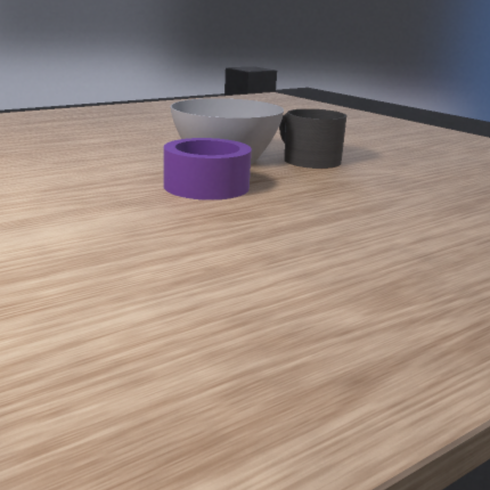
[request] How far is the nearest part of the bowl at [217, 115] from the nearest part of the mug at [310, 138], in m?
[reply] 0.007
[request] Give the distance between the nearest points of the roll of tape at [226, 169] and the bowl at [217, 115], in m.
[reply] 0.016
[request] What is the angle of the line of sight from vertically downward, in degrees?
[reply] 68
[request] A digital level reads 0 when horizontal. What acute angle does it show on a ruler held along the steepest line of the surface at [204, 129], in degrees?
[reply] 72
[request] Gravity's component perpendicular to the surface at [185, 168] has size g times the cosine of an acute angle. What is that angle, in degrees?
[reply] 90
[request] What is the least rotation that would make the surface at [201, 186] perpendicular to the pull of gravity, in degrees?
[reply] 90
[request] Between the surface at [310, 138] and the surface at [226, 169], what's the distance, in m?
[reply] 0.188
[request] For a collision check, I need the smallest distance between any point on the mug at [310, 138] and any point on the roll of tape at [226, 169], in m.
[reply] 0.113
